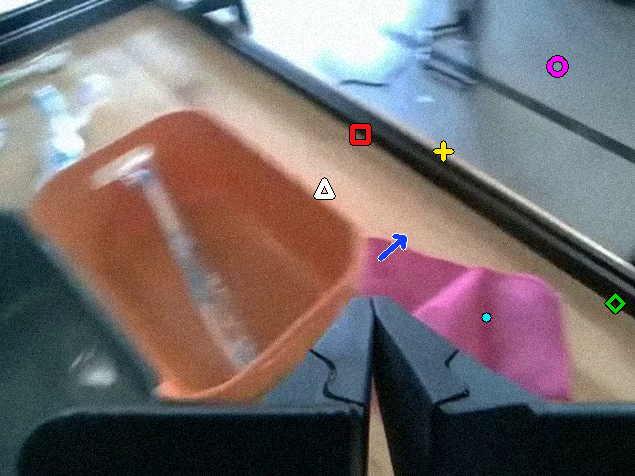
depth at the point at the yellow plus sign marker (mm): 380
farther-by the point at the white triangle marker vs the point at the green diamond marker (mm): 77
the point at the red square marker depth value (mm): 418
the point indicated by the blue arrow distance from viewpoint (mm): 346
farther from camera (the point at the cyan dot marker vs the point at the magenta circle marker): point at the magenta circle marker
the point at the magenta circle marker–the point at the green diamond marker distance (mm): 1942
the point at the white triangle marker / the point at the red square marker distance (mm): 77
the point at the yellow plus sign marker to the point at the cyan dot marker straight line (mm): 161
